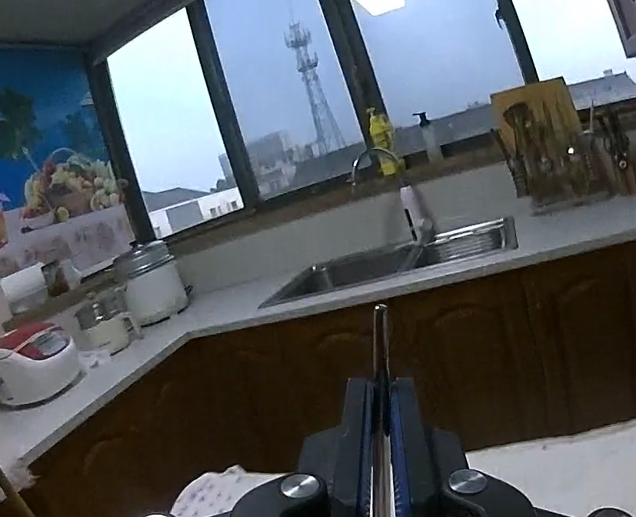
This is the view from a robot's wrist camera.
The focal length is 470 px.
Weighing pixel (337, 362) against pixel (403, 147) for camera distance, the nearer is pixel (337, 362).
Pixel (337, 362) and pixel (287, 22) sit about 148 cm from each other.
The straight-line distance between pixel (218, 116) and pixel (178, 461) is 151 cm.
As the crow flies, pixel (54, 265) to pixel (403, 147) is 151 cm.
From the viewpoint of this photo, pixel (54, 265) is 175 cm away.
